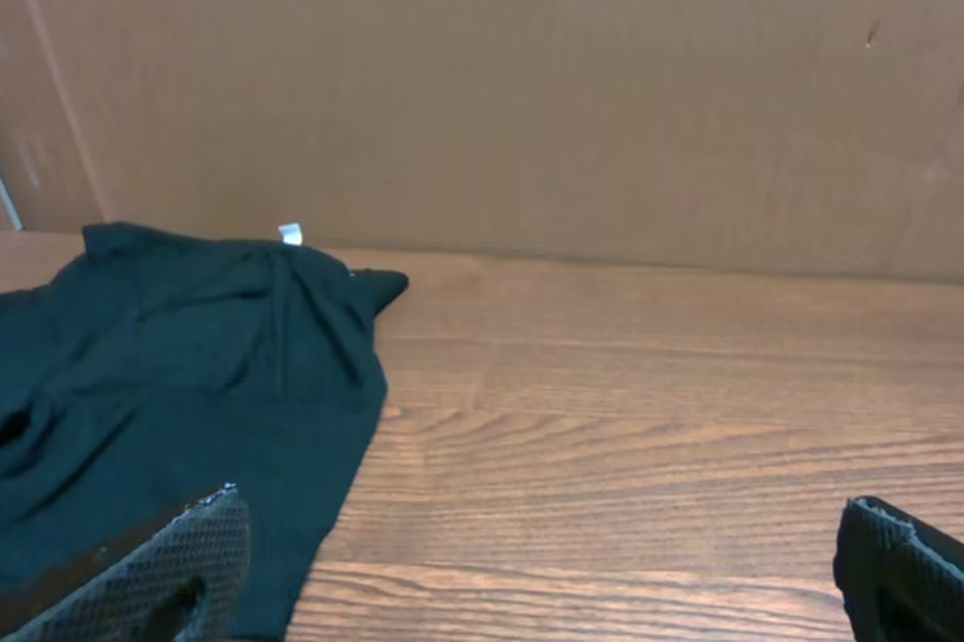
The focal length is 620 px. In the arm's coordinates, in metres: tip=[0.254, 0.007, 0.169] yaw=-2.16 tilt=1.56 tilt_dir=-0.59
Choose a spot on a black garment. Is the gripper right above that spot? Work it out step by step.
Black garment: at (170, 376)
Spot straight below the gripper: below the image
Gap right in the image: about -0.209 m
Gap up in the image: about 0.227 m
Image right, in the arm's axes = (cos(yaw), sin(yaw)) = (cos(-2.16), sin(-2.16)) = (-0.556, -0.831)
Image up, in the arm's axes = (-sin(yaw), cos(yaw)) = (0.831, -0.556)
Move = gap right * image right + gap up * image up = -0.209 * (-0.556, -0.831) + 0.227 * (0.831, -0.556) = (0.305, 0.047) m
New position = tip + move = (0.254, 0.007) + (0.305, 0.047) = (0.559, 0.054) m
Length of the move = sqrt(0.305^2 + 0.047^2) = 0.309 m
Lined up (within 0.02 m)? 0.309 >= 0.02, so no
